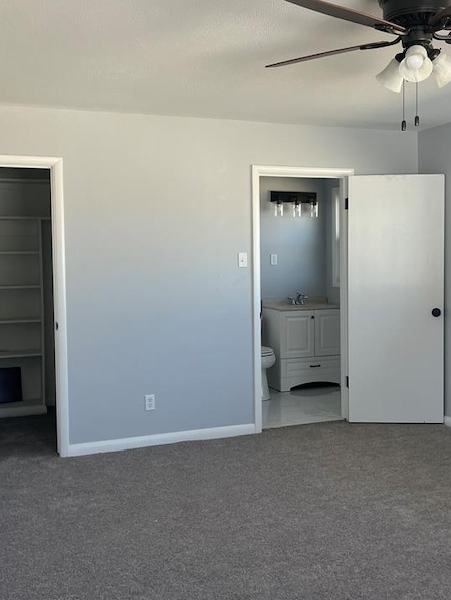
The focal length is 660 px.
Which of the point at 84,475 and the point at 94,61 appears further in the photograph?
the point at 84,475

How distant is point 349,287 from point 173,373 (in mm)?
1534

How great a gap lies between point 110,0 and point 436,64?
1.25 m

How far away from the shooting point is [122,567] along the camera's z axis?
2.97 m

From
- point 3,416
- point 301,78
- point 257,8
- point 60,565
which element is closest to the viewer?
point 257,8

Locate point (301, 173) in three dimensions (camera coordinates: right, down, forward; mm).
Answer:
(591, -985, 5057)

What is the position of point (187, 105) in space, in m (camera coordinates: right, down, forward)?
(-0.25, -1.28, 4.30)

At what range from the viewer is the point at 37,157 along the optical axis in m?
4.37

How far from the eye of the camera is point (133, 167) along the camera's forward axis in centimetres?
459

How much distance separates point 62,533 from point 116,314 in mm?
1670

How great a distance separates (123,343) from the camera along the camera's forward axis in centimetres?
466

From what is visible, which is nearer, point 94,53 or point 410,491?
point 94,53

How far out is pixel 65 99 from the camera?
411cm

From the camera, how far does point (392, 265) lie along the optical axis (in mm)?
5146

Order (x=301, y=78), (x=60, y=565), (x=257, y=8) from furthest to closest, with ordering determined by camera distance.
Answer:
(x=301, y=78) → (x=60, y=565) → (x=257, y=8)

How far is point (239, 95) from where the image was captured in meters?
4.00

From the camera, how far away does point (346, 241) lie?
517cm

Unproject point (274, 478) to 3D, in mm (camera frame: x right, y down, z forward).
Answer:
(299, 1078, 4032)

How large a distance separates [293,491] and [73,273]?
203 centimetres

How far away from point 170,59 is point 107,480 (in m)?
2.47

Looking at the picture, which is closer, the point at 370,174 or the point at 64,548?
the point at 64,548

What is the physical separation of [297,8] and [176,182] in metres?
2.30

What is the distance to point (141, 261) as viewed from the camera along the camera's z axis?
4.66 meters
